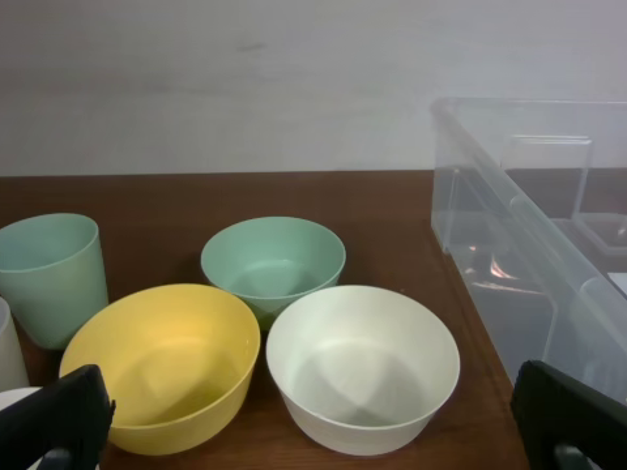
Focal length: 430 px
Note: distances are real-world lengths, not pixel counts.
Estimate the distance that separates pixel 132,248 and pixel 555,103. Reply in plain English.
Best guess: 464 millimeters.

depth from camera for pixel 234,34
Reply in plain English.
The camera is 528 millimeters from pixel 234,34.

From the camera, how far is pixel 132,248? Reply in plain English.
Approximately 449 millimeters.

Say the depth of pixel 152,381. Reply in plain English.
298 millimeters, roughly.

